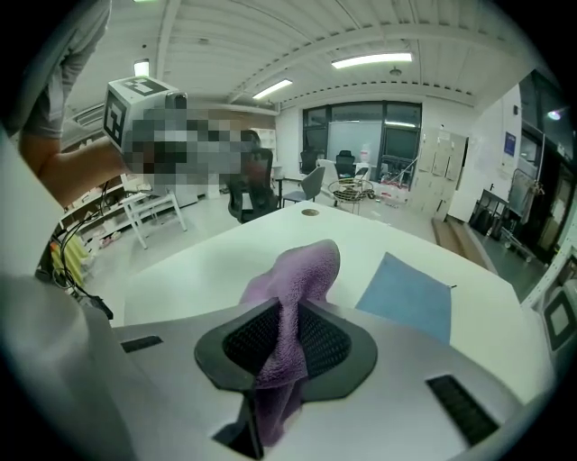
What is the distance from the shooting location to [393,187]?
8.855ft

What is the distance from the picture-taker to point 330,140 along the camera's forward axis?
12.074ft

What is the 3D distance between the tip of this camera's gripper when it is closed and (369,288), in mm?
140

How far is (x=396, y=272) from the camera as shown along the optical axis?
7.39 inches

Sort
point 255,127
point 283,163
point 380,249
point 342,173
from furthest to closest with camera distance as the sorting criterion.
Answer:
point 283,163 → point 255,127 → point 342,173 → point 380,249

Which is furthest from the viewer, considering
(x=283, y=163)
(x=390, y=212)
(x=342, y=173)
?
(x=283, y=163)

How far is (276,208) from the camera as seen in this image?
4.574 feet

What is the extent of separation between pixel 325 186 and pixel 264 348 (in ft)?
6.685

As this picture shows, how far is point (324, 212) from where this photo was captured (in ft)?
1.412

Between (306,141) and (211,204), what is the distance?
12.196 ft

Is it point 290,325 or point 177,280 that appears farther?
point 177,280

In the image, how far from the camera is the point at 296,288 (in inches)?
4.05

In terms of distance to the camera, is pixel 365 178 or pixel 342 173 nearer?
pixel 365 178

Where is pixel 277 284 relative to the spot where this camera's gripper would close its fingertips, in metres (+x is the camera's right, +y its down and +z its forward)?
(-0.003, -0.009, 0.002)

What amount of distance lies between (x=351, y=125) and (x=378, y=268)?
4.497m

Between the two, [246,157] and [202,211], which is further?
[202,211]

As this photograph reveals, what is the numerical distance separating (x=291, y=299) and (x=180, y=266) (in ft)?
0.836

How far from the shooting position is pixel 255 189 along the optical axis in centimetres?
116.5

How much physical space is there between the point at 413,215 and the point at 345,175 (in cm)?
197.3

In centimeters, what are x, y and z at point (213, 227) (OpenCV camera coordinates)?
(-120.8, -6.8, 199.4)

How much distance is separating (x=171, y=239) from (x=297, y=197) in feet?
6.564

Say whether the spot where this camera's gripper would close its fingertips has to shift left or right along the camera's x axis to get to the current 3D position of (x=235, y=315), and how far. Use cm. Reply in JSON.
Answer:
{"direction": "left", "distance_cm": 2.7}

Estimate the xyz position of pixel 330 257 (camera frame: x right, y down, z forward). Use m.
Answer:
(0.037, 0.024, 0.119)

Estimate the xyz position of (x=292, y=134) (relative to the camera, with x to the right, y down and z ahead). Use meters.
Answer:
(0.105, -3.299, 4.045)

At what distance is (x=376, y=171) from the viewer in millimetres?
3152

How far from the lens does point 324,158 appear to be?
4.041 meters

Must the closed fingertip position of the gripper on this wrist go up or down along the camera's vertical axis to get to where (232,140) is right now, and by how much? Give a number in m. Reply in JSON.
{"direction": "up", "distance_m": 0.151}
